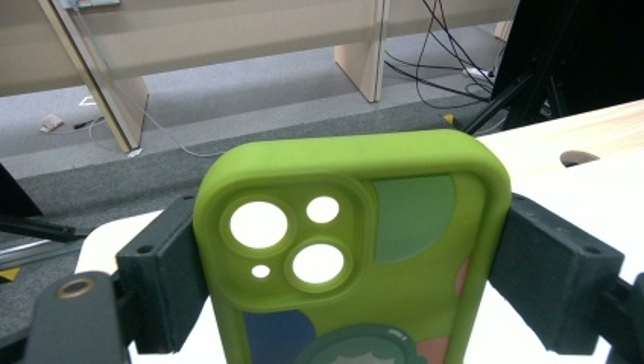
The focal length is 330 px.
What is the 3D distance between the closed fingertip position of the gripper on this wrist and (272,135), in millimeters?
1466

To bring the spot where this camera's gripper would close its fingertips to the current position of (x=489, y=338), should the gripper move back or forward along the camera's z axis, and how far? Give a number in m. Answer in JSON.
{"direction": "forward", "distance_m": 0.112}

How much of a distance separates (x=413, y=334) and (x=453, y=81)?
79.04 inches

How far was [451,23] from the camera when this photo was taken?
1.56 metres

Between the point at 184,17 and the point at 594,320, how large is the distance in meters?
1.43

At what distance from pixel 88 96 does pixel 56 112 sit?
19.0 centimetres

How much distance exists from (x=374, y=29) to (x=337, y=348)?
5.189 feet

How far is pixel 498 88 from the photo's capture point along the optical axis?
1299 millimetres

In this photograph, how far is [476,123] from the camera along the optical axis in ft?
4.34

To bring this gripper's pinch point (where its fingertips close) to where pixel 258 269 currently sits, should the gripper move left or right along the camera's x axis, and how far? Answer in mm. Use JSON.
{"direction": "left", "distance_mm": 24}

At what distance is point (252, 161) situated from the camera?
0.07 m

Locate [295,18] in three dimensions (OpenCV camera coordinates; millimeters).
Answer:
(-100, -671, 1347)

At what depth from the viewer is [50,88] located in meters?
1.22

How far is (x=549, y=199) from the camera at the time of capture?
0.32 metres

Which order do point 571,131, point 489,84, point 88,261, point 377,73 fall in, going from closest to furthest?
point 88,261
point 571,131
point 377,73
point 489,84

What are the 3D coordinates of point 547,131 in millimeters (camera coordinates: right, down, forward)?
(299, -67, 428)

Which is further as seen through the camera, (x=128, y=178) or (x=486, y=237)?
(x=128, y=178)

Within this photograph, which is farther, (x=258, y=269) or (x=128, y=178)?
(x=128, y=178)

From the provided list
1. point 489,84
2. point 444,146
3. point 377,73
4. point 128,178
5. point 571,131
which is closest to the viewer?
point 444,146

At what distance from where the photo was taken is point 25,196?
100.1 cm

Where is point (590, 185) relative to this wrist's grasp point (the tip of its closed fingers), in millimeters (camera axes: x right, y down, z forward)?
(260, -3, 214)

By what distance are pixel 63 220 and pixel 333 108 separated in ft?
4.09

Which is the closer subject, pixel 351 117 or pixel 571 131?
pixel 571 131

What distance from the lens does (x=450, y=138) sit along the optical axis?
69 millimetres

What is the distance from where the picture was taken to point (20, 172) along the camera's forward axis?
1.40 m

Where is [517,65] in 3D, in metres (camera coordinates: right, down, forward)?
(0.750, -0.441, 1.238)

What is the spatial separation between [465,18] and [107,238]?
175.7cm
